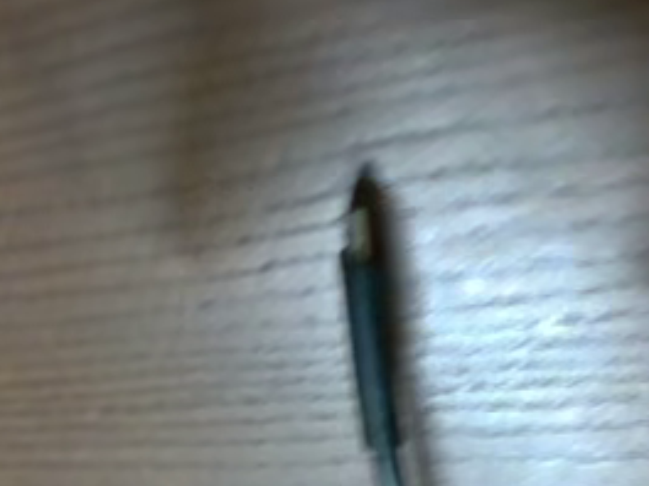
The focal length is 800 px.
Looking at this photo, what's the depth of the surface at x=566, y=251 (mm)? Answer: Approximately 110 millimetres.
Looking at this photo, what's the depth of the surface at x=62, y=315 (mm)? Answer: Approximately 133 millimetres.
Looking at this photo, what's the depth of the surface at x=119, y=200 (mm)? Answer: Approximately 120 millimetres.
Looking at this photo, what's the depth of the surface at x=55, y=109 (mm)? Answer: Approximately 115 millimetres.
